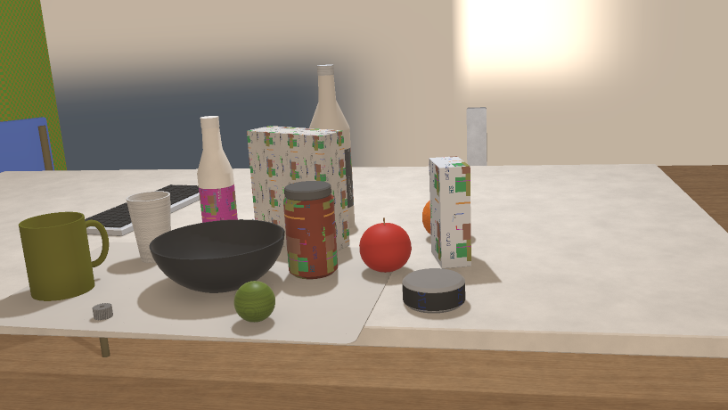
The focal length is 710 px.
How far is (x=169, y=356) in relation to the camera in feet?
8.525

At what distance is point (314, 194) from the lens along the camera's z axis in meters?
1.042

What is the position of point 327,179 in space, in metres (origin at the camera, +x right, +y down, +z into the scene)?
(-0.059, -0.041, 1.158)

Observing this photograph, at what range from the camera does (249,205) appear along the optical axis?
1.544m

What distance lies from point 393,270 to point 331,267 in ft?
0.307

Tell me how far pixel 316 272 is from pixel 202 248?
204 mm

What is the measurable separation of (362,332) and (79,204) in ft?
3.229

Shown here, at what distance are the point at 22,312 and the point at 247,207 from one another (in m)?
0.592

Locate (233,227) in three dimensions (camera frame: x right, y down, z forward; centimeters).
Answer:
(-21.3, 3.7, 115.7)

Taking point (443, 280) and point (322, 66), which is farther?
point (322, 66)

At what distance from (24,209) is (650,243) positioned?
1319mm

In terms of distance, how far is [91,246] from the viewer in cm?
130.6

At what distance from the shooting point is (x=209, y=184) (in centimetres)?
118.5

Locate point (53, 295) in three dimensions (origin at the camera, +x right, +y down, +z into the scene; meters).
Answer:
(-0.453, 0.132, 1.040)

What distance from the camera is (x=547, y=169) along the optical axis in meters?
1.745

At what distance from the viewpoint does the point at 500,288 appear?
100.7cm

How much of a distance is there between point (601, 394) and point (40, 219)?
5.703ft

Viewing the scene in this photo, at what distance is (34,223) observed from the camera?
42.53 inches

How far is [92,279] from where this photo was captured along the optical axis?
1084mm
